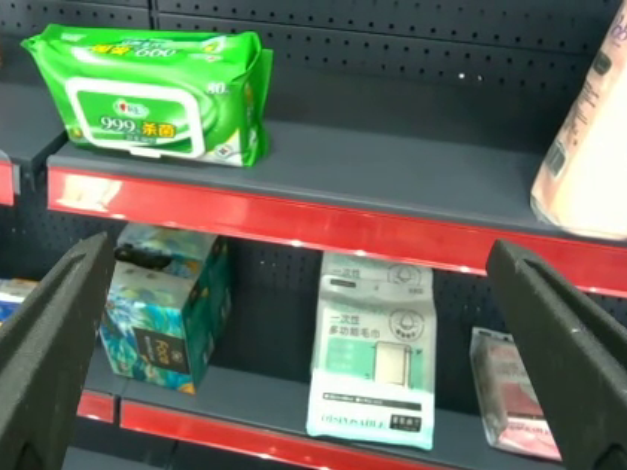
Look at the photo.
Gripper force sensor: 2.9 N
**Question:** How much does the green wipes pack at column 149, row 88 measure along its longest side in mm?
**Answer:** 177 mm

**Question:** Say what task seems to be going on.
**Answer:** The gripper seems to be reaching toward the store shelves, perhaps to pick up a product.

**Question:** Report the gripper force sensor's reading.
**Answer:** The gripper force sensor reads 2.9 N.

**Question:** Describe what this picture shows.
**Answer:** Two dark store shelves with red front strips hold packaged goods, including a green pack of wipes, a patterned box and a white and pale green pouch, with two dark gripper fingers in the foreground.

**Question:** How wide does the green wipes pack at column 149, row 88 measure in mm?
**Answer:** 102 mm

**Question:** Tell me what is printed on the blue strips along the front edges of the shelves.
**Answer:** The strips are red, not blue, and no print is visible on them.

